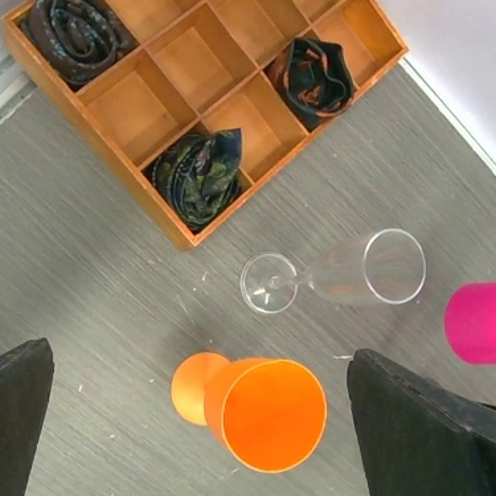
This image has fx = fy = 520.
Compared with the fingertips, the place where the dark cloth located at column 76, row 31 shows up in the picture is higher.
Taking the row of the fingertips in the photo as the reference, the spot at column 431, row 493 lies below it.
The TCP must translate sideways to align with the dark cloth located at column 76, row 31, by 115 mm left.
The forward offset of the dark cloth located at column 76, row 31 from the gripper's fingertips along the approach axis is 386 mm.
